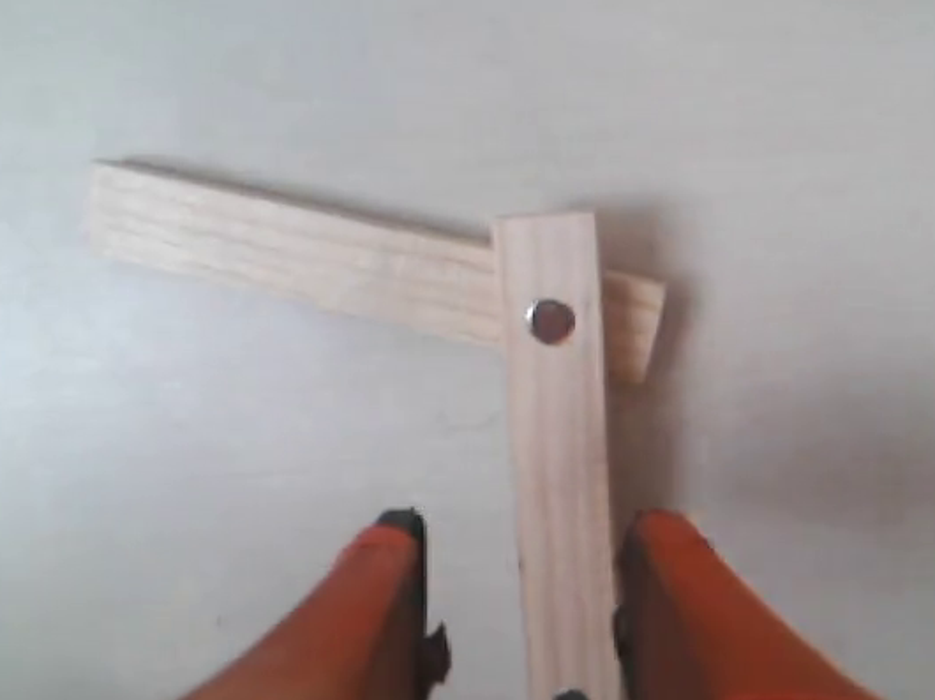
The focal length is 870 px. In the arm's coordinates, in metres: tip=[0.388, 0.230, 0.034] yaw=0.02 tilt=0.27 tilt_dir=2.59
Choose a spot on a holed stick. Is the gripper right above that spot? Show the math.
Holed stick: at (556, 487)
Spot straight below the gripper: (565, 500)
Offset right in the picture ≈ -0.002 m
Offset up in the picture ≈ 0.002 m
Picture right, in the arm's axes = (cos(yaw), sin(yaw)) = (cos(0.02), sin(0.02)) = (1.000, 0.020)
Picture up, in the arm's axes = (-sin(yaw), cos(yaw)) = (-0.020, 1.000)
Move = offset right × picture right + offset up × picture up = -0.002 × (1.000, 0.020) + 0.002 × (-0.020, 1.000) = (-0.002, 0.002) m
New position = tip + move = (0.388, 0.230) + (-0.002, 0.002) = (0.386, 0.232) m
Distance to move = √((-0.002)² + 0.002²) = 0.003 m
Lined up (within 0.02 m)? 0.003 < 0.02, so yes
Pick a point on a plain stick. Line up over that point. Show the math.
Plain stick: at (300, 253)
Spot straight below the gripper: (565, 500)
Offset right in the picture ≈ -0.052 m
Offset up in the picture ≈ 0.037 m
Picture right, in the arm's axes = (cos(yaw), sin(yaw)) = (cos(0.02), sin(0.02)) = (1.000, 0.020)
Picture up, in the arm's axes = (-sin(yaw), cos(yaw)) = (-0.020, 1.000)
Move = offset right × picture right + offset up × picture up = -0.052 × (1.000, 0.020) + 0.037 × (-0.020, 1.000) = (-0.053, 0.036) m
New position = tip + move = (0.388, 0.230) + (-0.053, 0.036) = (0.335, 0.266) m
Distance to move = √((-0.053)² + 0.036²) = 0.064 m
Already lined up (within 0.02 m)? 0.064 ≥ 0.02, so no
